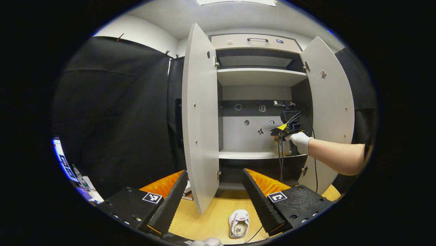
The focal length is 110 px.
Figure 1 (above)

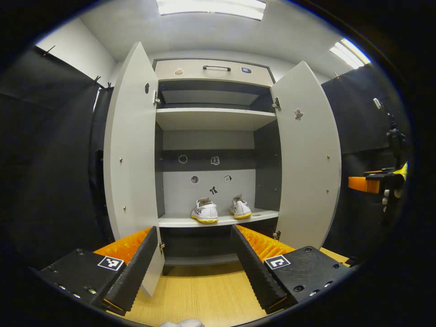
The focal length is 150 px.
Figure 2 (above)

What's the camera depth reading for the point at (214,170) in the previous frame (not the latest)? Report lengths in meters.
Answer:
0.407 m
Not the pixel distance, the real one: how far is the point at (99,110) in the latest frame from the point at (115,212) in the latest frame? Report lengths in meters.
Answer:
1.013 m
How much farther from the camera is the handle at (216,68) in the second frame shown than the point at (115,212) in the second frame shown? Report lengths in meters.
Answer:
0.291 m
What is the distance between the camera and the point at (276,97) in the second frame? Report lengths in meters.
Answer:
0.492 m
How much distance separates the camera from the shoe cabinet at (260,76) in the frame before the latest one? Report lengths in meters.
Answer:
0.485 m
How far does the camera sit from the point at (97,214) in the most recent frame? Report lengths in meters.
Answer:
0.668 m
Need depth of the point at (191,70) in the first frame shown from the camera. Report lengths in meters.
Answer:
0.222 m
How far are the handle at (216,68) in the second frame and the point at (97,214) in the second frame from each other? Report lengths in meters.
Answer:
1.167 m
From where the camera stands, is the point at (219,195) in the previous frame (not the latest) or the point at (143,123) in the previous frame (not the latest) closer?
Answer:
the point at (219,195) in the previous frame (not the latest)
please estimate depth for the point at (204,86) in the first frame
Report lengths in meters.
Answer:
0.303 m
